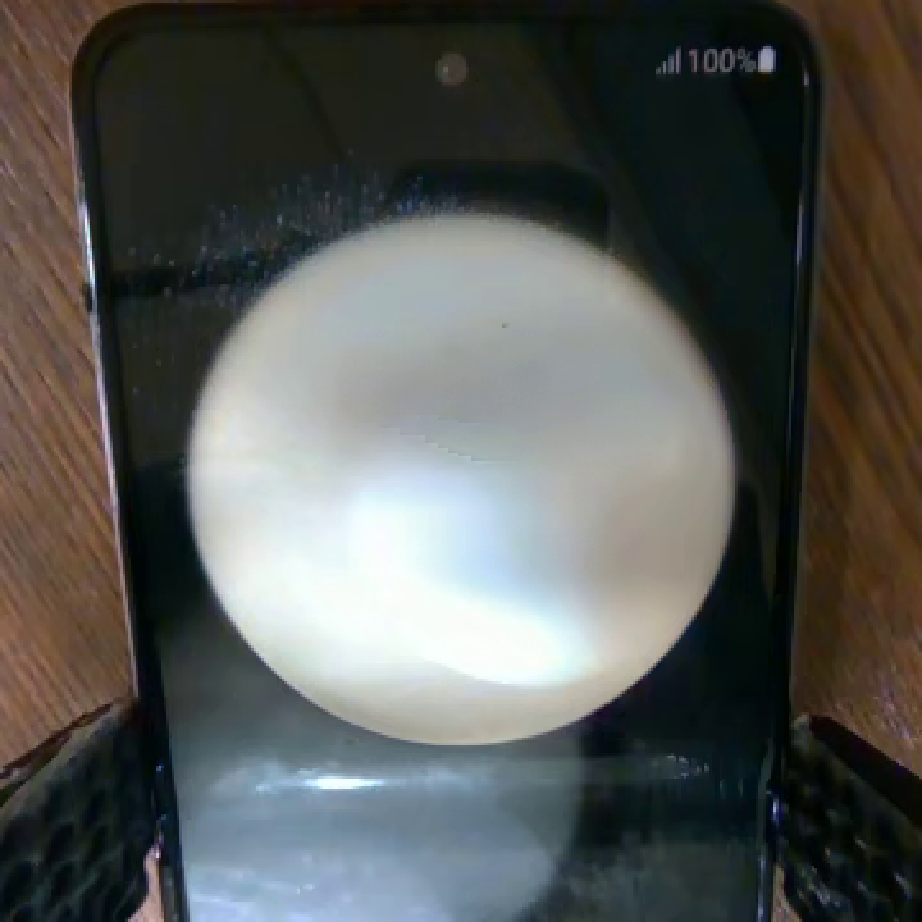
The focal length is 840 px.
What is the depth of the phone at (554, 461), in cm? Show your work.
Actual size ≈ 7.2 cm
Edges: (111, 461), (800, 461)
Apparent size = 800 - 111 = 689 px
Depth = focal length × actual size / apparent size = 840 × 7.2 / 689 = 8.8 cm
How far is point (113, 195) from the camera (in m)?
0.082
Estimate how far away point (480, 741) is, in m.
0.091
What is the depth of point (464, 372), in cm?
8.3
